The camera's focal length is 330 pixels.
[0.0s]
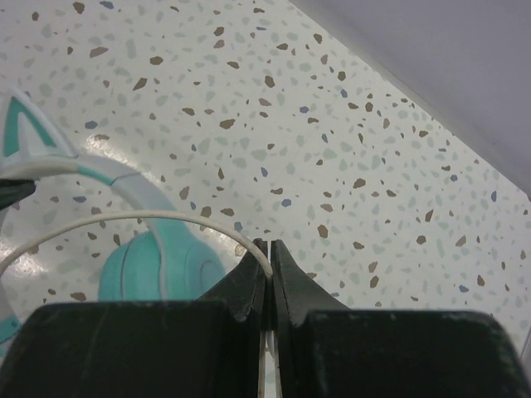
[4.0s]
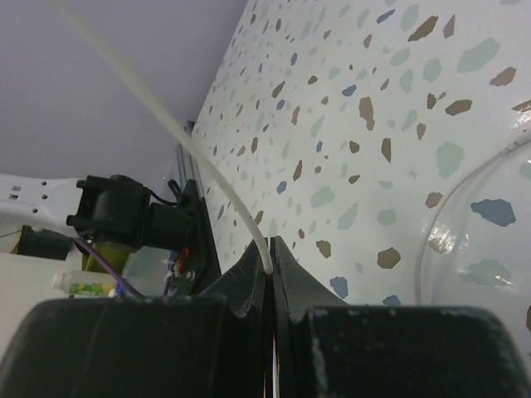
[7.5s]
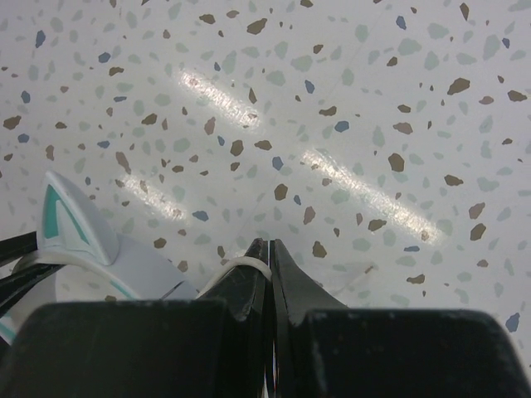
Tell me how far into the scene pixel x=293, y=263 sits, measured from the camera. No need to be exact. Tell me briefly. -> The camera's distance to pixel x=293, y=263 comes out to 0.11m.
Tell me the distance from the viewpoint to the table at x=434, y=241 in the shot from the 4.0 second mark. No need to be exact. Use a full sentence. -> The table at x=434, y=241 in the shot from the 4.0 second mark has a depth from the camera of 0.17m.
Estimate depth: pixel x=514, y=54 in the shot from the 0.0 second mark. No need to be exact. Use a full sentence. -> The distance between the lens and pixel x=514, y=54 in the shot from the 0.0 second mark is 0.46m.
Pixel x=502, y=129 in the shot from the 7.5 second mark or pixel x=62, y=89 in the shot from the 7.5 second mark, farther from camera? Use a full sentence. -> When pixel x=502, y=129 in the shot from the 7.5 second mark and pixel x=62, y=89 in the shot from the 7.5 second mark are compared by camera distance, the farther is pixel x=62, y=89 in the shot from the 7.5 second mark.
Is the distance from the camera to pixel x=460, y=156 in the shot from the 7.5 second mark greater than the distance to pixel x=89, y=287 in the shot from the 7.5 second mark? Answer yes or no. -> no
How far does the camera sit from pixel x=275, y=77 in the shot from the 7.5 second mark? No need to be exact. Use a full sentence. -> Relative to the camera, pixel x=275, y=77 in the shot from the 7.5 second mark sits at a depth of 0.37m.
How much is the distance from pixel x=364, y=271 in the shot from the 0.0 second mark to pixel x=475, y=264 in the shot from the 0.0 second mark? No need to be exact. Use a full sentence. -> The Euclidean distance from pixel x=364, y=271 in the shot from the 0.0 second mark to pixel x=475, y=264 in the shot from the 0.0 second mark measures 0.21m.
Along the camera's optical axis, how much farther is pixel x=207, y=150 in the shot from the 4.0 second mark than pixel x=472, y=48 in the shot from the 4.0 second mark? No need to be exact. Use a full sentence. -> Seen from the camera, pixel x=207, y=150 in the shot from the 4.0 second mark lies further off than pixel x=472, y=48 in the shot from the 4.0 second mark by about 0.37m.
